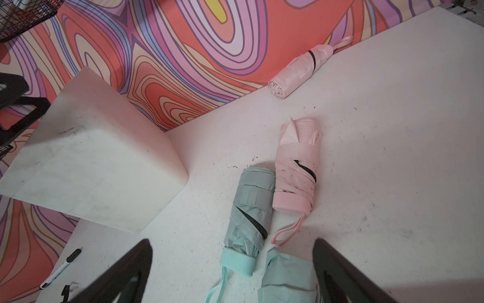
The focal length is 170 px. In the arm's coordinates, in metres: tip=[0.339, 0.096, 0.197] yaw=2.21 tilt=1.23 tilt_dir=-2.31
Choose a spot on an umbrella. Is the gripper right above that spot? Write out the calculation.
Umbrella: pixel (251, 212)
Spot straight below the gripper: (291, 278)
Offset right in the image ~ -0.051 m
Offset up in the image ~ 0.085 m
Image right, in the arm's axes = (cos(yaw), sin(yaw)) = (cos(2.21), sin(2.21)) = (-0.597, 0.803)
Image up, in the arm's axes = (-sin(yaw), cos(yaw)) = (-0.803, -0.597)
Move = offset right * image right + offset up * image up = -0.051 * (-0.597, 0.803) + 0.085 * (-0.803, -0.597) = (-0.038, -0.092) m
New position = tip + move = (0.339, 0.096) + (-0.038, -0.092) = (0.301, 0.004) m
Length of the move = sqrt((-0.038)**2 + (-0.092)**2) = 0.100 m
Lined up (within 0.02 m)? 0.100 >= 0.02, so no
